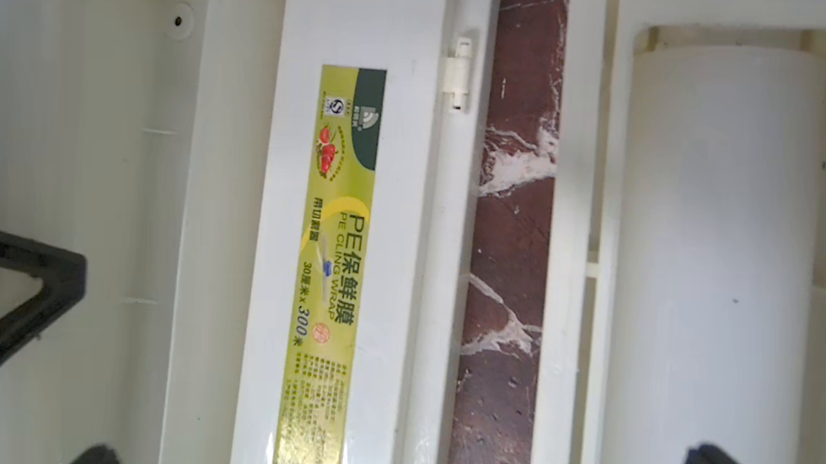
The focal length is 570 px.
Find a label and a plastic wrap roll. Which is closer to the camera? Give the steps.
Label: at (335, 227), depth: about 23.7 cm
Plastic wrap roll: at (723, 146), depth: about 15.8 cm
Depths: 15.8 < 23.7
Closer: plastic wrap roll
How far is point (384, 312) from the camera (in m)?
0.228
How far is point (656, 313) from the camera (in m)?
0.157
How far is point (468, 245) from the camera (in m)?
0.245
